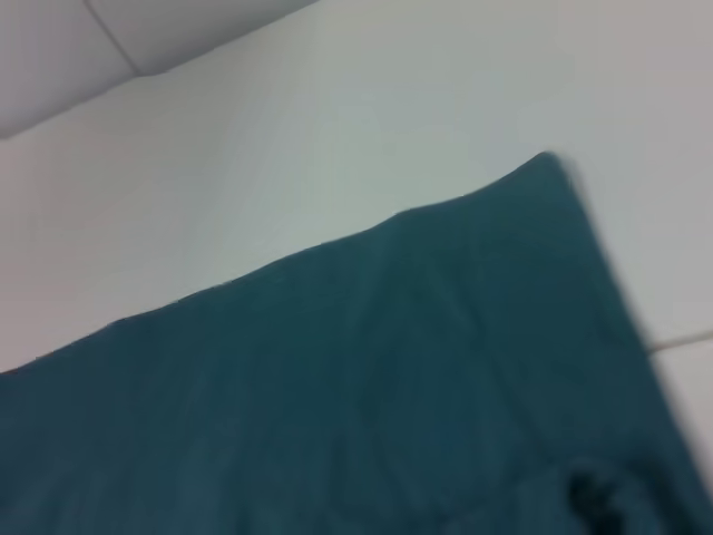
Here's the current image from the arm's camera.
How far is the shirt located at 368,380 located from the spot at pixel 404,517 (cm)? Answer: 8.4 centimeters
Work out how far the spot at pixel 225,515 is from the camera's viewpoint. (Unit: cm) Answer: 36.3 centimeters
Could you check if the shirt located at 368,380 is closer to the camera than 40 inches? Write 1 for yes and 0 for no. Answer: 1
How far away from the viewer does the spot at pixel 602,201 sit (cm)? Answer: 39.0 centimeters
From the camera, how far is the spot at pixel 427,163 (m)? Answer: 0.488 meters
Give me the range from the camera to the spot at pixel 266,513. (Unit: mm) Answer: 352 millimeters
